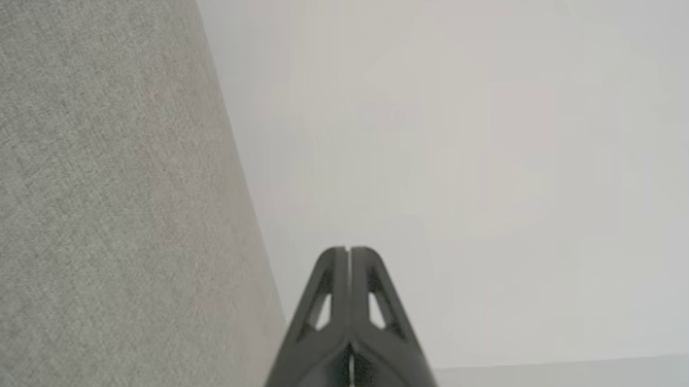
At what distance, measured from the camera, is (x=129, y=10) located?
23.4 centimetres

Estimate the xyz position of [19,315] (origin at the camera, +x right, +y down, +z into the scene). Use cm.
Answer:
(-10.6, 4.0, 15.9)

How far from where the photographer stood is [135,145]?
0.230 meters

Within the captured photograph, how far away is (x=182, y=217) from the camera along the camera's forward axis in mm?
265

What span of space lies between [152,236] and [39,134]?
7.8 cm

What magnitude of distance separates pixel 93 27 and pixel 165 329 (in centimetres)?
14.2

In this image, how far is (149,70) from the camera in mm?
248

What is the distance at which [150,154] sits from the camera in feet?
0.791

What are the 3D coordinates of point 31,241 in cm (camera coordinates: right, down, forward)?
(-10.6, 1.6, 16.5)

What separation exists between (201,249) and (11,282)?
128mm

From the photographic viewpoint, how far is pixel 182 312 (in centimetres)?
25.6

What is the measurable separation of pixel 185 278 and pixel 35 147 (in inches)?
4.40

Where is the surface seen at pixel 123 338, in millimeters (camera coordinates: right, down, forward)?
(-94, 60, 208)

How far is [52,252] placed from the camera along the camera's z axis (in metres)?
0.174

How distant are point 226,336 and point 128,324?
9.6 cm

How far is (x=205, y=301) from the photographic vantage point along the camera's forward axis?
28.2cm

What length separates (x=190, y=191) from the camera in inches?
10.96
